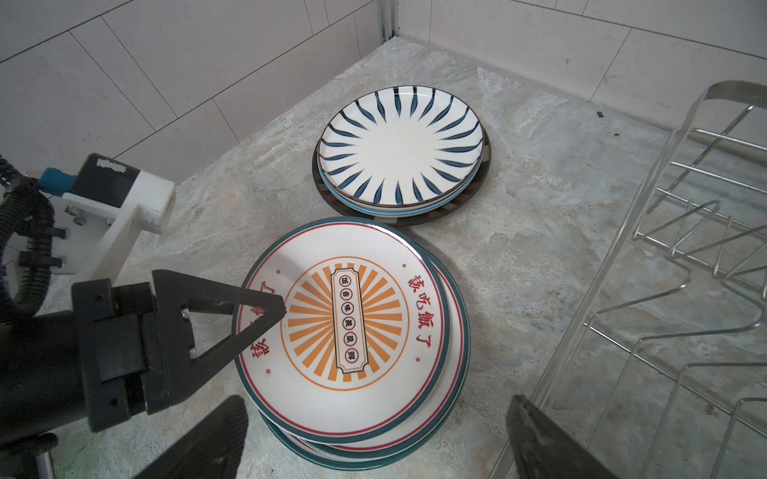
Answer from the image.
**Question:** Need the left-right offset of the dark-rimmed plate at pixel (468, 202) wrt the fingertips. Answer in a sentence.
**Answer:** That's 12.3 cm right.

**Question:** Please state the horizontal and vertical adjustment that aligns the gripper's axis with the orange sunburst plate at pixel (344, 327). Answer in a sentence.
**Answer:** It's 1.9 cm left and 6.8 cm down in the gripper's frame.

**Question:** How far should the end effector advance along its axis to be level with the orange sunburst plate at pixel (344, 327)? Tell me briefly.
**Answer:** About 12.1 cm, forward only.

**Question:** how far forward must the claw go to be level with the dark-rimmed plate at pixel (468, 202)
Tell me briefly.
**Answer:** 25.4 cm from the fingertips.

